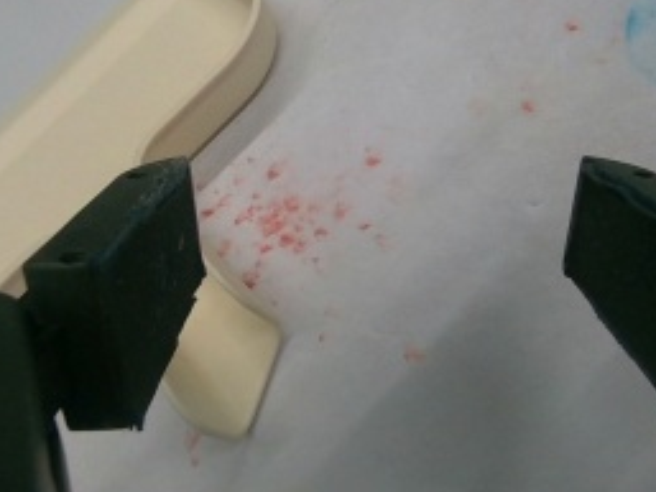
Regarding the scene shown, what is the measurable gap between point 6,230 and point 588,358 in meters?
0.199

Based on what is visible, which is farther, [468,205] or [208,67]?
[208,67]

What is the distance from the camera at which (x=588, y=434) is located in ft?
0.374

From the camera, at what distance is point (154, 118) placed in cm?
20.3

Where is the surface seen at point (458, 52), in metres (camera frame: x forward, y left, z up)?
(0.165, -0.040, 0.059)

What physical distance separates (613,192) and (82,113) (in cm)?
19.9

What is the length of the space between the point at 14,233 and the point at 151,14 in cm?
10.3

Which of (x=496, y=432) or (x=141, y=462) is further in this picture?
(x=141, y=462)

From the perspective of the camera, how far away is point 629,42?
14.6 cm

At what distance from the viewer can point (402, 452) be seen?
12.7cm

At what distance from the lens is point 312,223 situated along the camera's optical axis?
0.161 meters

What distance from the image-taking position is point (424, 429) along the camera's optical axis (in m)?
0.127

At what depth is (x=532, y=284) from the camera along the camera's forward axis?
0.428 ft

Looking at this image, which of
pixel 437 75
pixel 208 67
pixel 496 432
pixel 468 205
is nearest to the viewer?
pixel 496 432

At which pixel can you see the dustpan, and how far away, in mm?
(72, 138), 217 mm

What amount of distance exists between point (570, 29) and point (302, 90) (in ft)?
0.276

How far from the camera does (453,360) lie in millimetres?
130

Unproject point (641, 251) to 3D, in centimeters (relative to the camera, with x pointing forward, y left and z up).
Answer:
(8.2, -4.8, -0.1)
